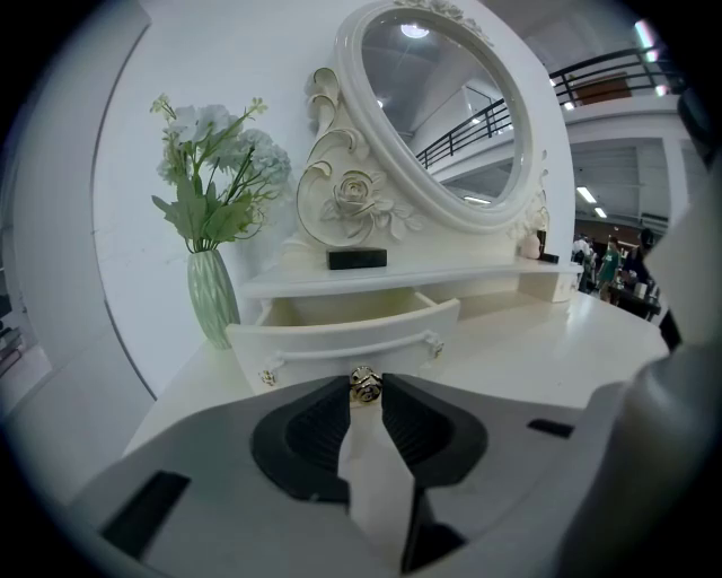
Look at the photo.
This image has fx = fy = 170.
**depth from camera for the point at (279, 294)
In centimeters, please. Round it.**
Maybe 13cm.

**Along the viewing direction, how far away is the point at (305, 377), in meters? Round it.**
0.10m from the camera.

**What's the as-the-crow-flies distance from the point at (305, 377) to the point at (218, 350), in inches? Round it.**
7in

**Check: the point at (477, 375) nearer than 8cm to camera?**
no

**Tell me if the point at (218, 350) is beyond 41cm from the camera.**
no

